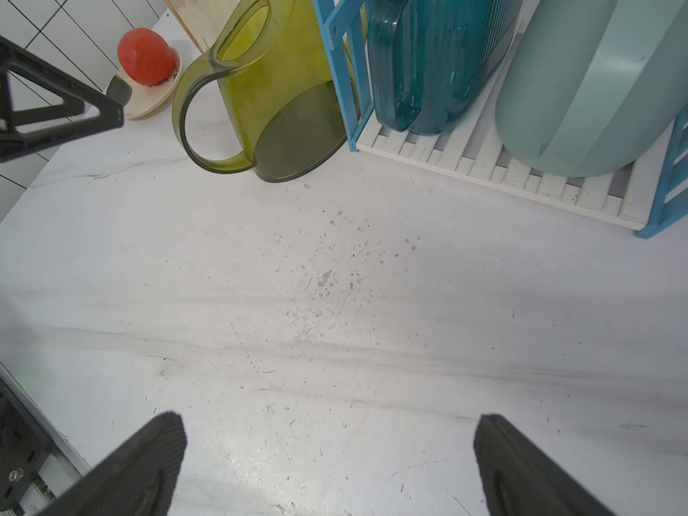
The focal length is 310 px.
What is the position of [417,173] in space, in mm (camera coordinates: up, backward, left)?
(89, -349, -82)

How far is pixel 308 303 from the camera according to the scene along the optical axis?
32.0 cm

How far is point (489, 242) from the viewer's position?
30.3cm

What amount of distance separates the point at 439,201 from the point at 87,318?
0.444m

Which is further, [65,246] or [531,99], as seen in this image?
[65,246]

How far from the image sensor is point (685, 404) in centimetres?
23.1

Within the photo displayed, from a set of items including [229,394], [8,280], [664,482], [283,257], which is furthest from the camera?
[8,280]

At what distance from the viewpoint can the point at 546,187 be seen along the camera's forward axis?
0.291 metres

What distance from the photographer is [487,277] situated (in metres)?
0.291

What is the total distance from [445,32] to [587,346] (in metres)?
0.261

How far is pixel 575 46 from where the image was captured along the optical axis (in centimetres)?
19.0

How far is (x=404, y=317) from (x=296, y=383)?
0.119 m

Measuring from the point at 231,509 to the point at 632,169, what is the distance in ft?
1.476

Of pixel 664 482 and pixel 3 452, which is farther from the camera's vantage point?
pixel 3 452

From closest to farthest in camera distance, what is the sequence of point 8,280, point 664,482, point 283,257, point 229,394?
point 664,482 → point 229,394 → point 283,257 → point 8,280

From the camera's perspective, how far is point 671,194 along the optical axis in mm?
264

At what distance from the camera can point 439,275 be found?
0.302 metres

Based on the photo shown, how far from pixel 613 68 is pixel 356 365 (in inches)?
10.30

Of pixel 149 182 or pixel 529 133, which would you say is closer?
pixel 529 133

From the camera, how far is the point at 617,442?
0.232 metres

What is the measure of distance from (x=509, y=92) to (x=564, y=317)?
0.609ft

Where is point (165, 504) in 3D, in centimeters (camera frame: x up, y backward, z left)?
(-6.5, -8.6, 5.1)

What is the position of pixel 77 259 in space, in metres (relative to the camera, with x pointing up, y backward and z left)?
(-0.002, -0.412, 0.370)
